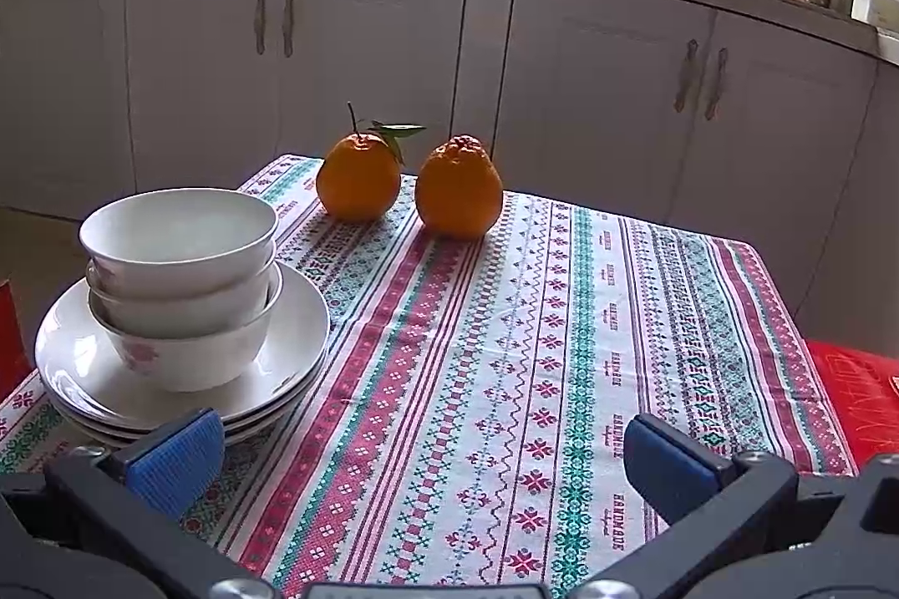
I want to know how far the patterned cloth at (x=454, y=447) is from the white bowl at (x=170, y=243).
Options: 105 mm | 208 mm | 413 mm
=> 208 mm
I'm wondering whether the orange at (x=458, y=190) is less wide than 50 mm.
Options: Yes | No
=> No
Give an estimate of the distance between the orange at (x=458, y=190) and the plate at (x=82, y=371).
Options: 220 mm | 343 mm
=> 343 mm
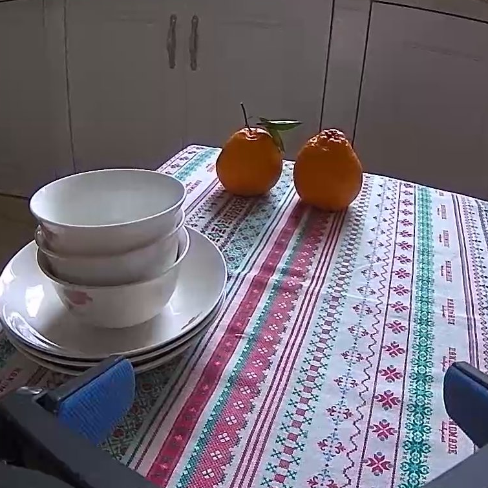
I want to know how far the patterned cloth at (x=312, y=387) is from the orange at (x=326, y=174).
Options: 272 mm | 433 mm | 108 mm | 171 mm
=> 272 mm
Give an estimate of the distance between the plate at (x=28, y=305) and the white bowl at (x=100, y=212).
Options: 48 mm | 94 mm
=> 94 mm
